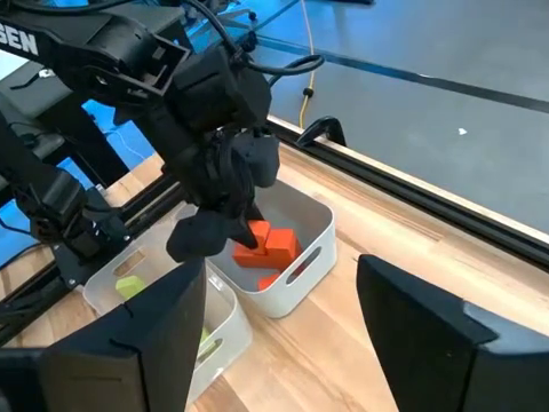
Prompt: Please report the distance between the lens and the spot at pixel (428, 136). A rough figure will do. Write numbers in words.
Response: One hundred eighty-four centimetres

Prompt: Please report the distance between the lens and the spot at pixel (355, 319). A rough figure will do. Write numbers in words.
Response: Forty-three centimetres

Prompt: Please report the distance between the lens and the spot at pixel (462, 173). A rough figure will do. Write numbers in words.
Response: One hundred sixty-three centimetres

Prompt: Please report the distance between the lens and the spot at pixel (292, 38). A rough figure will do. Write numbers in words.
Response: Three hundred four centimetres

